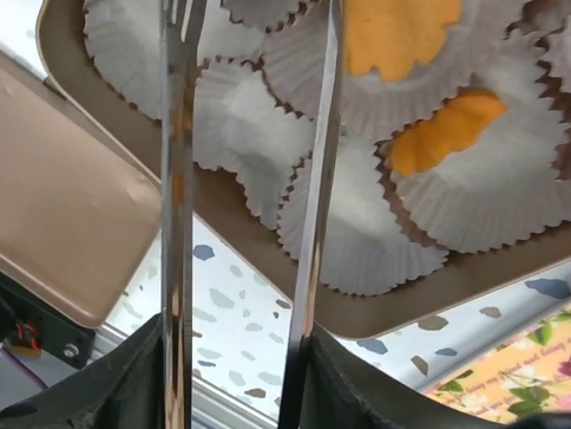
how far left or right do the fingers have to go to be in line with the paper cup @ [122, 6]
Reply in plain English.
Compared with the fingertips, the paper cup @ [122, 6] sits off to the side by 4.3 centimeters left.
How far ahead of your fingertips is the paper cup @ [122, 6], counting only the way the gripper faces? Reply in plain English.
Only counting the approach direction, the paper cup @ [122, 6] is forward of the fingertip plane by 11.0 centimeters.
